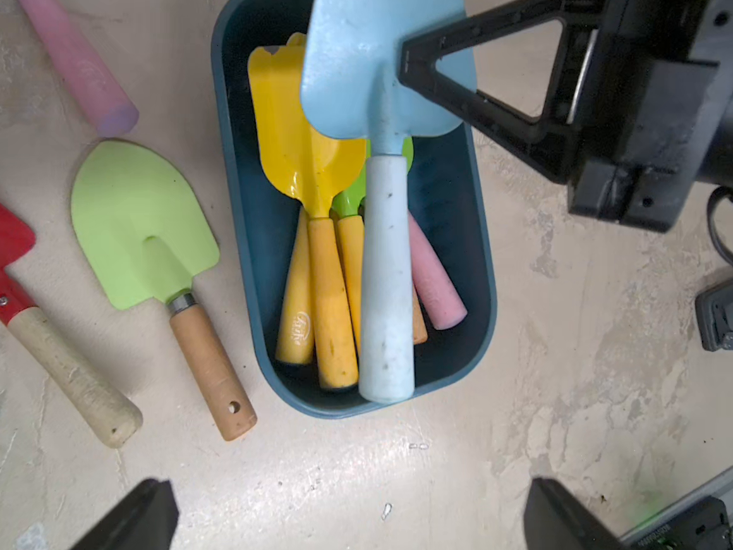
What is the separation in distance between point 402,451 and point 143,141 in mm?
277

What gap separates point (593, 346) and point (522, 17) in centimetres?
34.3

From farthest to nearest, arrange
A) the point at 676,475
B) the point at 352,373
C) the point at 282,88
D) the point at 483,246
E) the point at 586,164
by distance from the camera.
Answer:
the point at 676,475 → the point at 483,246 → the point at 352,373 → the point at 282,88 → the point at 586,164

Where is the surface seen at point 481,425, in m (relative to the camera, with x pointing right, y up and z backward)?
(0.095, -0.117, -0.362)

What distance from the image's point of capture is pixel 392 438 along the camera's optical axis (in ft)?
1.084

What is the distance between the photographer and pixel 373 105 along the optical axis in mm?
174

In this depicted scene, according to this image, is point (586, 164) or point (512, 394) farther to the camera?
point (512, 394)

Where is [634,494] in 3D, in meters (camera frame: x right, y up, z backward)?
(0.258, -0.198, -0.426)

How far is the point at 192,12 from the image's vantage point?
27.9cm

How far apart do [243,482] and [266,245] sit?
150 mm

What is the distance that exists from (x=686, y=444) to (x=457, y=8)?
0.494m

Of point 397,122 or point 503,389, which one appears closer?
point 397,122

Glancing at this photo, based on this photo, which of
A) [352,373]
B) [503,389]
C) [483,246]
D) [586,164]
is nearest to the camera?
[586,164]

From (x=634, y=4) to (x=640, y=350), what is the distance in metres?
0.397

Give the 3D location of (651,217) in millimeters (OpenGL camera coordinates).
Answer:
(89, 17, -136)

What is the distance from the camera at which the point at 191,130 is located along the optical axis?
0.278 meters

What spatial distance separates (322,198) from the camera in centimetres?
26.1

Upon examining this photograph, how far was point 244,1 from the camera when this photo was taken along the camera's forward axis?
0.228 meters

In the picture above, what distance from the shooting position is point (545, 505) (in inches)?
3.56

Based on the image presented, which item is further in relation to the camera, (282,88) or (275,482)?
(275,482)

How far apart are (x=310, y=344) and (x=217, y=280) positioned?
0.247 ft

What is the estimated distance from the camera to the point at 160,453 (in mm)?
267

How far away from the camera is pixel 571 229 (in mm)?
411
